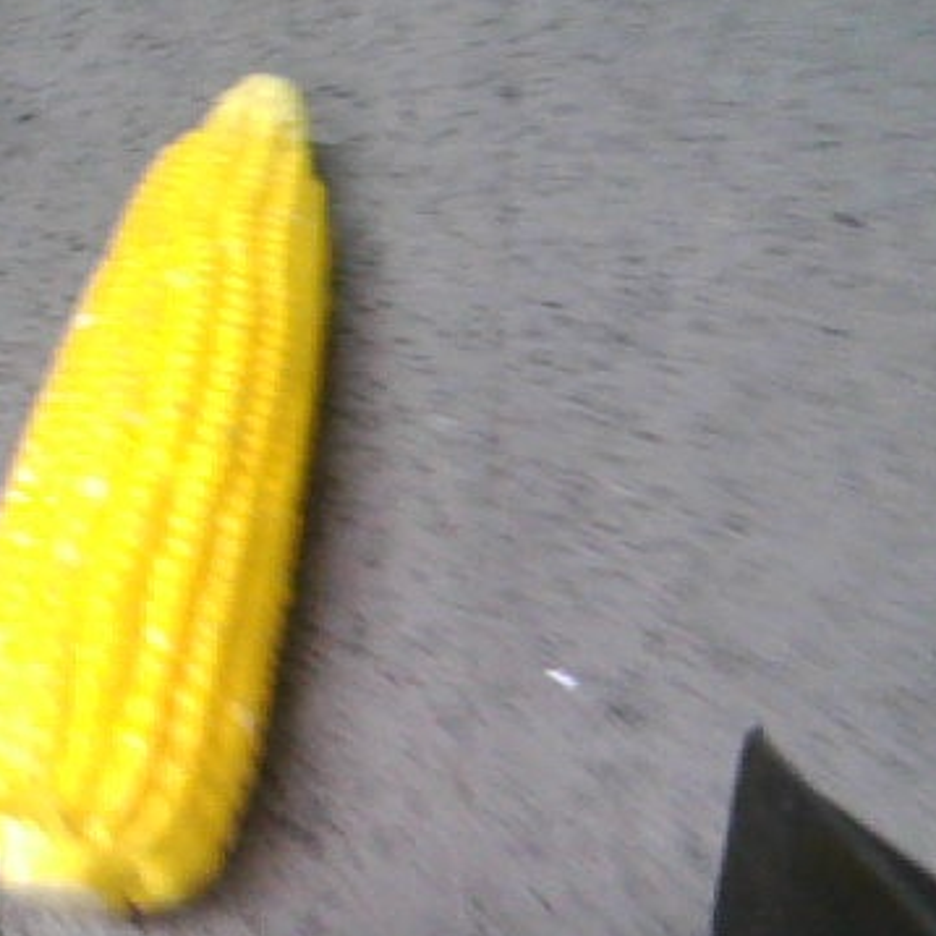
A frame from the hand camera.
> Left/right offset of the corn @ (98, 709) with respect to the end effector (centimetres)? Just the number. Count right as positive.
-3.7
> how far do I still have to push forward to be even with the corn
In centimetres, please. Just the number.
6.9
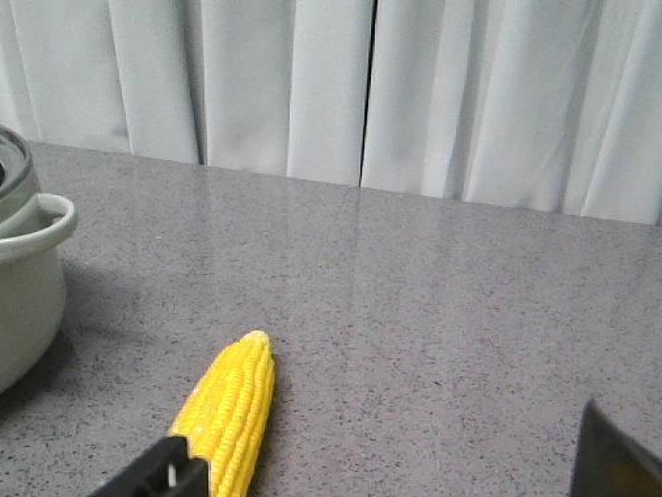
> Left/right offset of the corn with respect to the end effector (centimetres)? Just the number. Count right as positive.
-8.8
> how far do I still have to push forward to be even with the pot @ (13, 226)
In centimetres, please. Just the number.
26.2
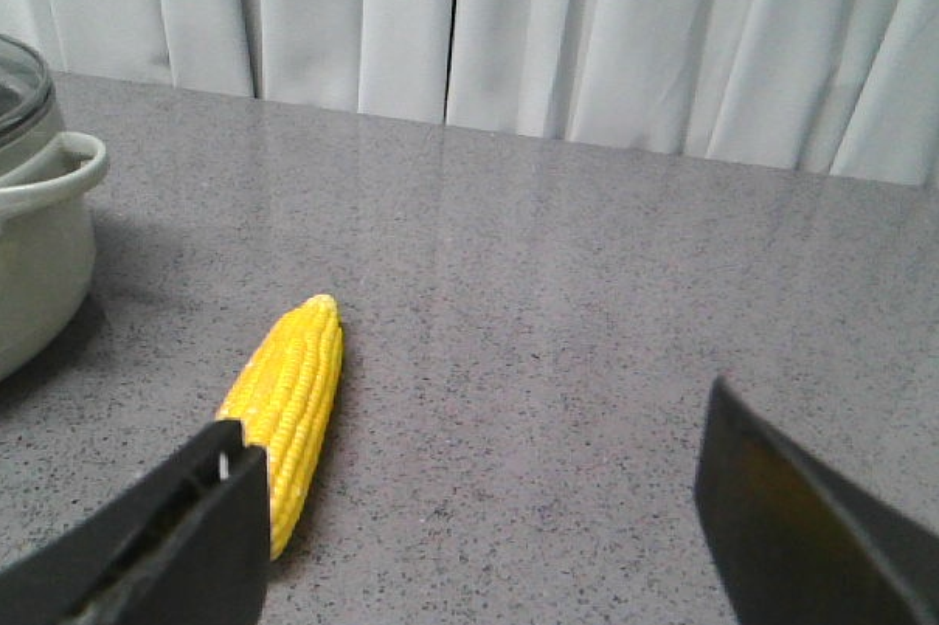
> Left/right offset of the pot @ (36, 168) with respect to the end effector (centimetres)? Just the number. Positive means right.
-21.2
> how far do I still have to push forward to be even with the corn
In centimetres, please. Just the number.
21.0
